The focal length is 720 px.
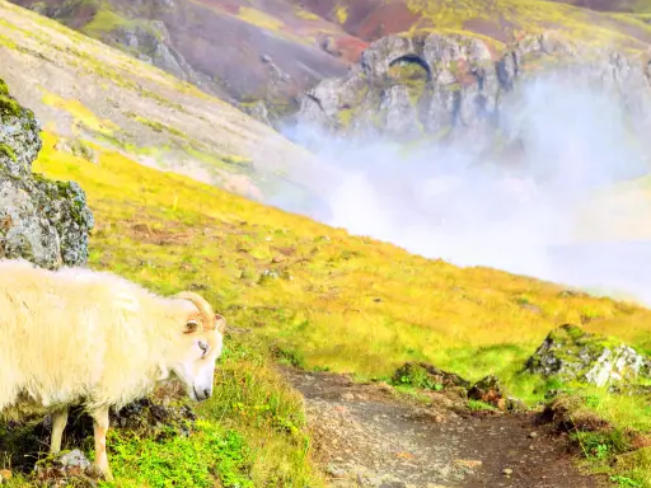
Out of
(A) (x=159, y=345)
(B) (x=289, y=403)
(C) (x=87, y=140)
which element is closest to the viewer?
(A) (x=159, y=345)

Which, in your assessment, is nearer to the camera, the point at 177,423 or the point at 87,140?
the point at 177,423

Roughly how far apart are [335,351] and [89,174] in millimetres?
37063

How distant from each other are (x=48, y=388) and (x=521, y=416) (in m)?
13.1

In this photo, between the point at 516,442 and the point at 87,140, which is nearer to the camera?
the point at 516,442

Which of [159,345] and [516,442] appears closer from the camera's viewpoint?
[159,345]

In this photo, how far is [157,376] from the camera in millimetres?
8885

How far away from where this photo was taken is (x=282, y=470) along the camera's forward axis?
10.4m

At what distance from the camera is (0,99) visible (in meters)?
19.4

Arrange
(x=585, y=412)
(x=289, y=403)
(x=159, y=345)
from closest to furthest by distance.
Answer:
1. (x=159, y=345)
2. (x=289, y=403)
3. (x=585, y=412)

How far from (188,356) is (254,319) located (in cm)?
1952

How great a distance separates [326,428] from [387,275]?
29.9 m

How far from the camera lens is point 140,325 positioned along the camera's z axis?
8.75m

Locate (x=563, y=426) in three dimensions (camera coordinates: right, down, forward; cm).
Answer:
(524, 400, 1568)

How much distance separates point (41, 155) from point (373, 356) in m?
37.1

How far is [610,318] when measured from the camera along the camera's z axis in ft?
122

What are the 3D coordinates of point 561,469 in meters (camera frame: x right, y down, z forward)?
(4.47, 4.27, 13.57)

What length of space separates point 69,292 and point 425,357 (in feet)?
65.1

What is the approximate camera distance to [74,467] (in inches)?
319

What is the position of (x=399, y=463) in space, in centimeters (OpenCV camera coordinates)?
(144, 417, 1388)

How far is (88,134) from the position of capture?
233ft

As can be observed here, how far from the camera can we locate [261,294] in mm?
33107

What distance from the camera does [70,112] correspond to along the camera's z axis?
74317 mm
